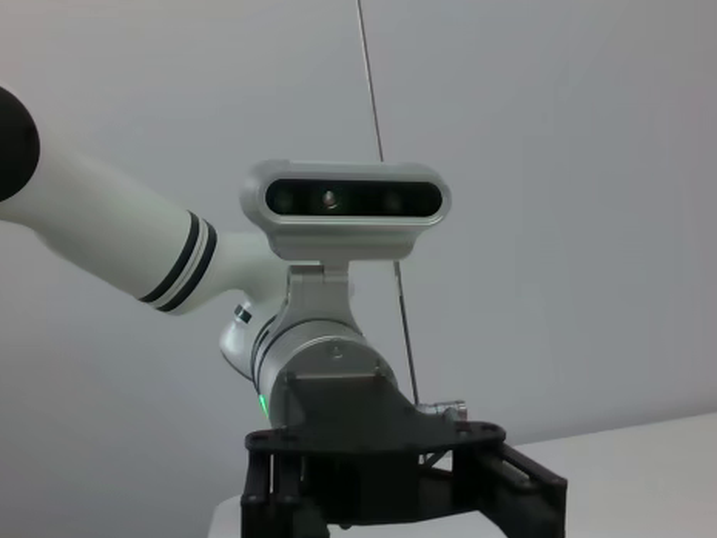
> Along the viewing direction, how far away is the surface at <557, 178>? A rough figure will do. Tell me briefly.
0.85 m.
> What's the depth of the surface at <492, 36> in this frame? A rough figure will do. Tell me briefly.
Depth: 0.84 m.
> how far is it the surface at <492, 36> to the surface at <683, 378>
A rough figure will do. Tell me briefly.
About 0.36 m.
